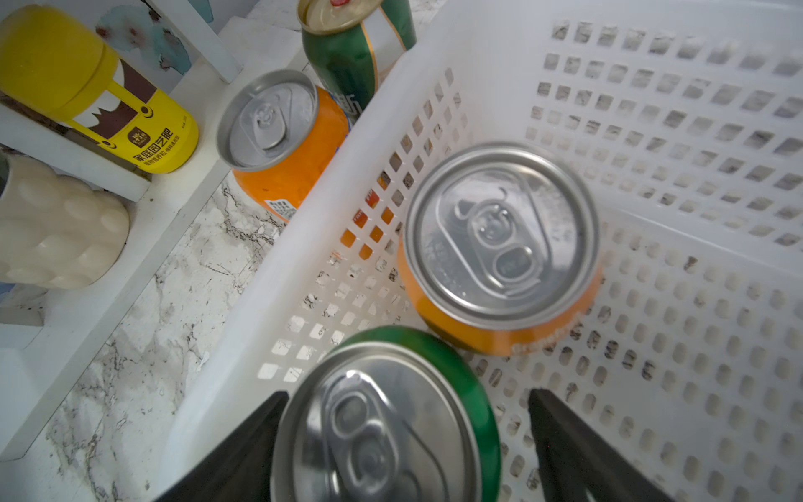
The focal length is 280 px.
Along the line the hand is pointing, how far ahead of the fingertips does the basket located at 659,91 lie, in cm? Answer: 8.6 centimetres
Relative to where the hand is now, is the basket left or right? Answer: Right
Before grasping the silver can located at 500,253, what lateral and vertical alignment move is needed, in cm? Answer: 2.6 centimetres to the right and 5.2 centimetres up
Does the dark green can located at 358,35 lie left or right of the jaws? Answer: Left
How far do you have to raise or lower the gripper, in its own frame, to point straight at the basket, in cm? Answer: 9.1 centimetres up
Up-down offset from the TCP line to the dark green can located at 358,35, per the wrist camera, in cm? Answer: 11.5 centimetres up
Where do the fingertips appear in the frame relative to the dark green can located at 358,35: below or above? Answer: Below
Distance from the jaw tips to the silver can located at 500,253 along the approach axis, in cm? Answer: 0.7 centimetres
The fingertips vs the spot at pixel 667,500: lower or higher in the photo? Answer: Higher
